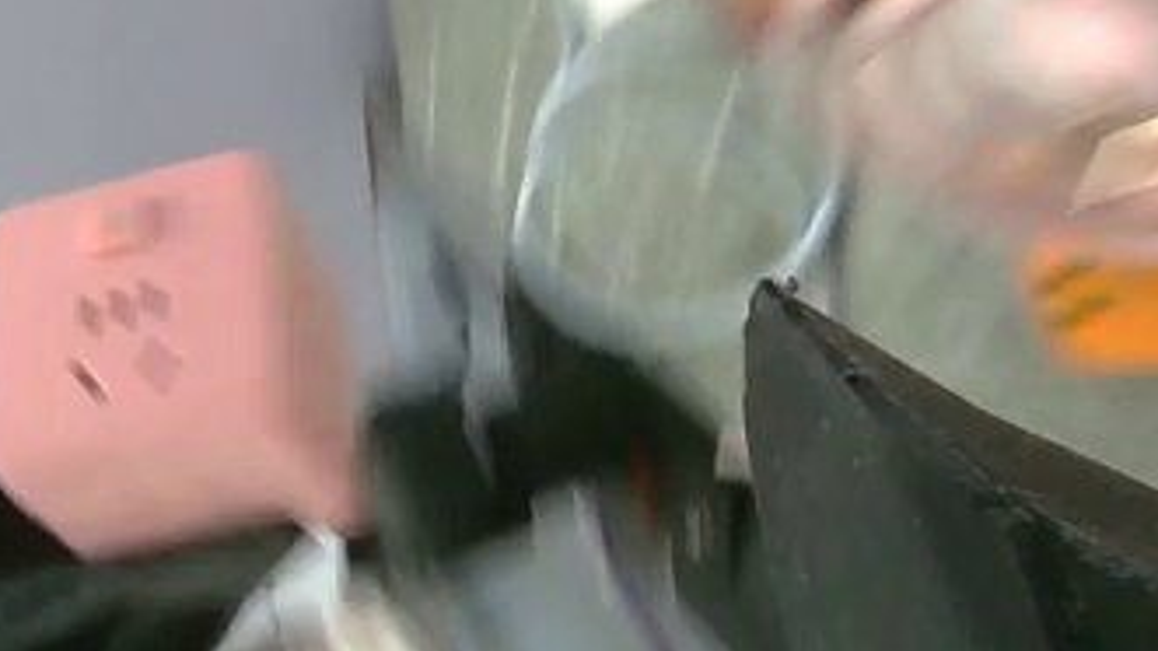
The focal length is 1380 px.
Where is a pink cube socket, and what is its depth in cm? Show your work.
Pixel: (162, 320)
Edges: (138, 175), (180, 540)
Size in pixels = √((180 − 138)² + (540 − 175)²) = 367 px
Actual size ≈ 7.5 cm
Distance from the camera = focal length × actual size ÷ size in pixels = 1380 × 7.5 ÷ 367 = 28.2 cm
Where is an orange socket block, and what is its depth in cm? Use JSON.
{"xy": [1121, 320], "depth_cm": 32.7}
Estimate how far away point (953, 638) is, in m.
0.089
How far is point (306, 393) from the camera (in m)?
0.261
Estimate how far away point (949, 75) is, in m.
0.285
